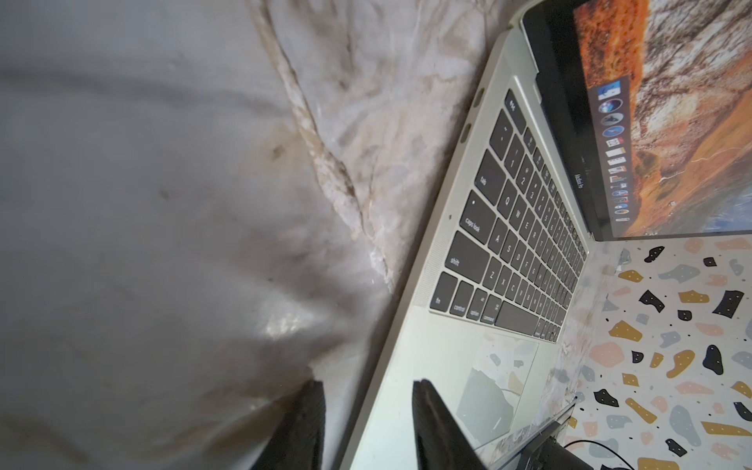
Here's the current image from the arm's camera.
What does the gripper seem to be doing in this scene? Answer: It seems to be reaching toward the front edge of an open device, perhaps to move or close it.
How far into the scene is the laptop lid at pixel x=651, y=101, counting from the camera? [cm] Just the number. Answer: 13.4
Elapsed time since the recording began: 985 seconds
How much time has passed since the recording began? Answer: 985 seconds
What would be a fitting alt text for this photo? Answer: A gripper's dark fingers hover by an open silver laptop on a marble-patterned surface.
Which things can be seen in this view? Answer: An open laptop, two dark gripper fingers, a marble-patterned surface, a speckled terrazzo-style surface and a thin black cable are in view.
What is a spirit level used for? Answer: It is used to check whether a surface is perfectly horizontal or vertical.
